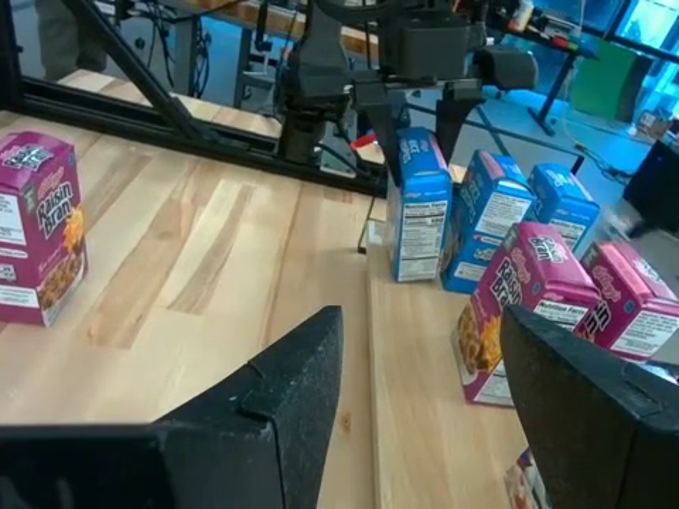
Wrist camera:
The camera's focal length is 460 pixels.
In the photo, the blue box located at x=566, y=207 is found to the right of the gripper.
I need to move sideways to line up with the pink Raisin Bran cereal box located at x=13, y=192, and the move is 24.2 cm left.
The pink Raisin Bran cereal box located at x=13, y=192 lies ahead of the gripper tips, along the gripper axis, by 17.8 cm.
